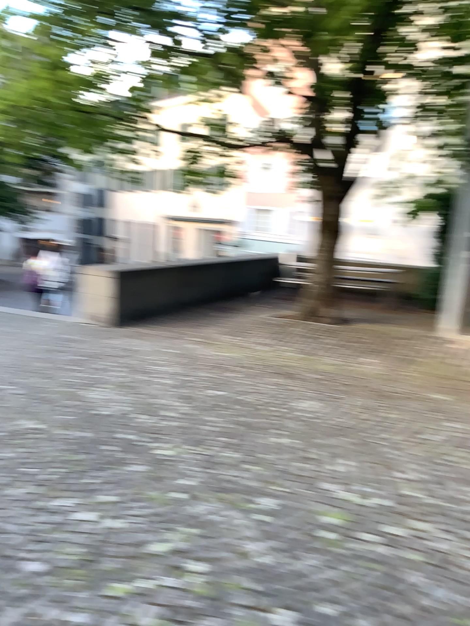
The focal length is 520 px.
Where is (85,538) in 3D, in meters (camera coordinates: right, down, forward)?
(-0.63, 0.99, 2.21)

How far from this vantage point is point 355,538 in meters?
2.25

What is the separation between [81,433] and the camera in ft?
11.4

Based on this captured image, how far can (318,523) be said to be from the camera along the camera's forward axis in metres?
2.36

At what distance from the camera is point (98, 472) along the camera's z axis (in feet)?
9.41

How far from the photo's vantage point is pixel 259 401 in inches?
168

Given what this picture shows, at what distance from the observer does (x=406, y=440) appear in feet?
11.3

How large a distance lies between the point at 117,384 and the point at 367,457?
2445mm

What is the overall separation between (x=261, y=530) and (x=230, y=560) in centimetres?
26

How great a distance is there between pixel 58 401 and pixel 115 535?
6.98ft

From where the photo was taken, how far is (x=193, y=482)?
277 centimetres

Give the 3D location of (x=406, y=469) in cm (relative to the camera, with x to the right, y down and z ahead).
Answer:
(98, 93, 296)

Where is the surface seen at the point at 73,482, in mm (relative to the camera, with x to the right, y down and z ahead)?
(-848, 928, 2740)

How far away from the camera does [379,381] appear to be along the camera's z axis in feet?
16.1

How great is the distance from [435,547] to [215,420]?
1.88m

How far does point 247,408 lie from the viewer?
4066 mm

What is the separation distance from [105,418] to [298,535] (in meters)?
1.95
